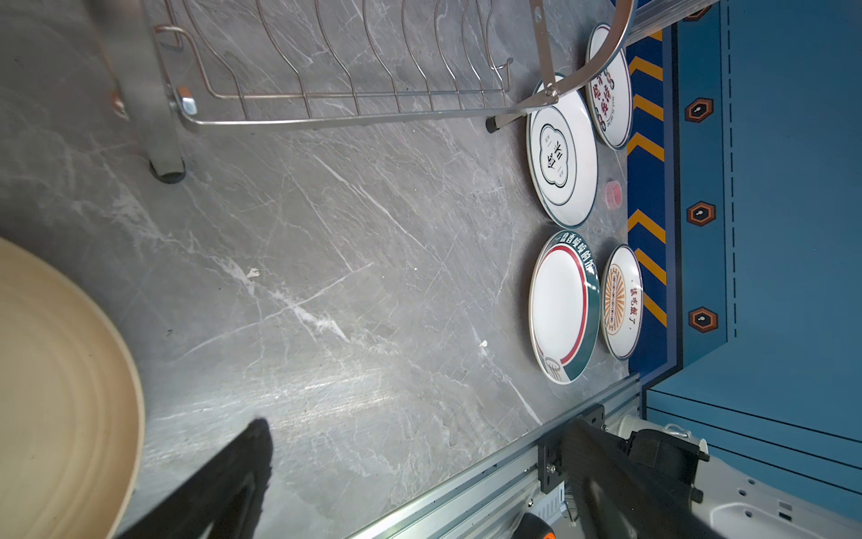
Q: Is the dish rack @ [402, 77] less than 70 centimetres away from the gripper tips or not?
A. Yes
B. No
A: A
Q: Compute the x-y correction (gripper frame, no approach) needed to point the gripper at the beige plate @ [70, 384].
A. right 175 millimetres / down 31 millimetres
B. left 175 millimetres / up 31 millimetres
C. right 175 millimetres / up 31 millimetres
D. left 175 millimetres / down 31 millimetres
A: D
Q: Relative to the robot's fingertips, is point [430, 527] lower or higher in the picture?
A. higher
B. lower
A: B
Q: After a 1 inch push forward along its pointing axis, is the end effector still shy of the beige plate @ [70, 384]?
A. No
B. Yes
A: B
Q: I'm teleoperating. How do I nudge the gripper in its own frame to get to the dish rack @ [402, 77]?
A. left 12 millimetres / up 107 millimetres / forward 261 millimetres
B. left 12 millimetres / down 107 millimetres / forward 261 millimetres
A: A
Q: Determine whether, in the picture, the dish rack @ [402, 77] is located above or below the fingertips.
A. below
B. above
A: B
